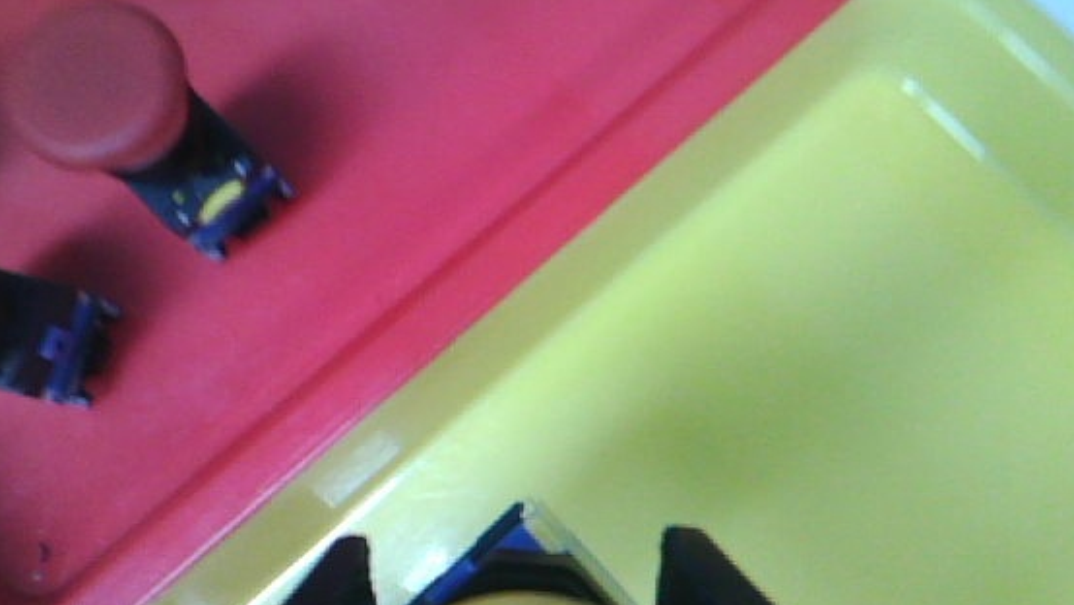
Weighing the yellow tray at (840,348) against the red-capped button at (99,76) for camera distance, the nearer is the red-capped button.
The red-capped button at (99,76) is roughly 36mm across.
